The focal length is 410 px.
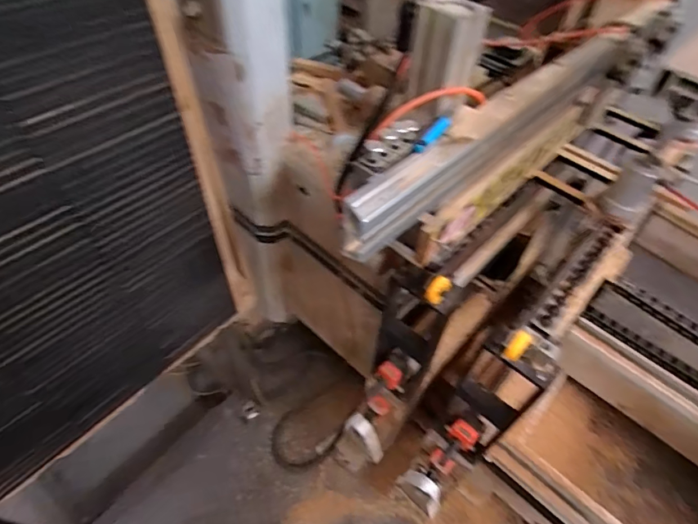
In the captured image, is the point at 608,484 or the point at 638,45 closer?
the point at 638,45

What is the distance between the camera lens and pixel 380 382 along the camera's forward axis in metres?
1.051

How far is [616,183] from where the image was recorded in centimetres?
82.2

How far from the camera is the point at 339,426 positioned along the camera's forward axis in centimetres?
153.5

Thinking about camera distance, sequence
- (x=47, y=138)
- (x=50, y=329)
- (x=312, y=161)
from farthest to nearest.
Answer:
(x=312, y=161) → (x=50, y=329) → (x=47, y=138)

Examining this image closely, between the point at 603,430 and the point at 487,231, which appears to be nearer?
the point at 487,231

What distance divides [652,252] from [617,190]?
70.52 inches

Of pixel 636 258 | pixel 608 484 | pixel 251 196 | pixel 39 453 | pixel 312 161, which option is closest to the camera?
pixel 39 453

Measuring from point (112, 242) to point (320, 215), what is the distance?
2.273 feet

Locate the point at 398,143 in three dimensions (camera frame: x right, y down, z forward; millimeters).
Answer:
(62, -145, 509)

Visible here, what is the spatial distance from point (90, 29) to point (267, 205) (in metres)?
0.850

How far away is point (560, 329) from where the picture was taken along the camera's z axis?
2.665 feet

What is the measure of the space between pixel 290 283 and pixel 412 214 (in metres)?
1.194

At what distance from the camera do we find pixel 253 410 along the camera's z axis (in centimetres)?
155.9

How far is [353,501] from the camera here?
4.631 ft

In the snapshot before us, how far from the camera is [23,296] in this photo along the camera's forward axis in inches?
23.40

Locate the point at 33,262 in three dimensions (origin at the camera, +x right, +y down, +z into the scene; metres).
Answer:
(-0.421, 0.001, 0.577)

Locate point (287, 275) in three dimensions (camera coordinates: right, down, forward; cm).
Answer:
(-23.9, 5.4, 164.0)

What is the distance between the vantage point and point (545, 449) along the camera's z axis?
151.8cm

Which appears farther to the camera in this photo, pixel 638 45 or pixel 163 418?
pixel 163 418

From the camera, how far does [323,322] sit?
1800 mm

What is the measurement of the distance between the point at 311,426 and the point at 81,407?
2.973ft

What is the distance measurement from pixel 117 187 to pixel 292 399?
3.945 feet
